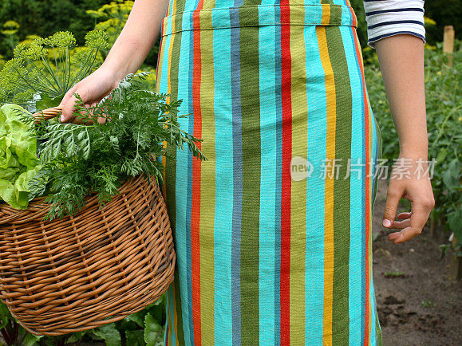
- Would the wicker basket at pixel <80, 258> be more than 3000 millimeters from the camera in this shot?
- No
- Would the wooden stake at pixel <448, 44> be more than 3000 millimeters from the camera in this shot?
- Yes
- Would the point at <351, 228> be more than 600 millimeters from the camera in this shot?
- Yes
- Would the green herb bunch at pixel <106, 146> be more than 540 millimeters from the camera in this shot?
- Yes
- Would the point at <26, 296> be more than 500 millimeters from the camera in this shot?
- Yes
